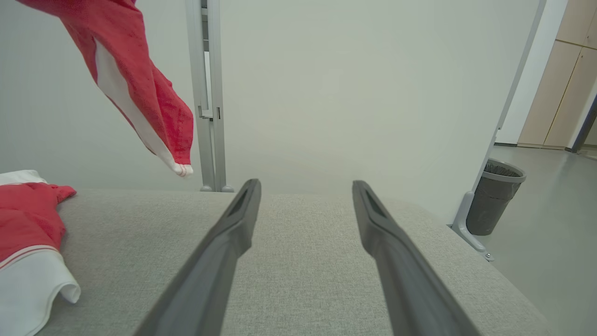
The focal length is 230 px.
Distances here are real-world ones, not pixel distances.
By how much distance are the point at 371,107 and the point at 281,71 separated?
0.31 metres

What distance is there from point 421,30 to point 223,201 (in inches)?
29.03

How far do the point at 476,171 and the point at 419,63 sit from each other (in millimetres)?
495

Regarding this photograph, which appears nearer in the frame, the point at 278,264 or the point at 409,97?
the point at 278,264

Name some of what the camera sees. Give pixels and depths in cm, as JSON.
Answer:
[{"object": "dark bin", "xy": [494, 200], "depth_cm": 94.9}, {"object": "metal post", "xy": [216, 93], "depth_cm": 67.2}]

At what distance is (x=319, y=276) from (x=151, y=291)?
0.637 ft

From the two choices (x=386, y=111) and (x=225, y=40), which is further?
(x=386, y=111)

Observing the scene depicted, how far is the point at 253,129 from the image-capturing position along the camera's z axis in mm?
723

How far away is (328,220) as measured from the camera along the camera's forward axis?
1.353 ft

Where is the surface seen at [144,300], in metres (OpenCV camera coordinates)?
(-0.164, 0.141, 0.239)

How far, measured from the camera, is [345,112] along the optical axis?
735 mm

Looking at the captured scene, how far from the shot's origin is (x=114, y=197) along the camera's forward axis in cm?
43.4

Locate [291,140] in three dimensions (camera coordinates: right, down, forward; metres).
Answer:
(-0.021, -0.087, 0.748)

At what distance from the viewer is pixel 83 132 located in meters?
0.67

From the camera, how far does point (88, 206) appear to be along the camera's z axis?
0.39m

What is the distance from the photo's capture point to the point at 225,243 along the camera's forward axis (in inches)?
2.96

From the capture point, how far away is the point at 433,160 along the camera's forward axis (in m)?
0.84

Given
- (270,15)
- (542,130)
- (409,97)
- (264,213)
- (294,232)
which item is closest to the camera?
(294,232)
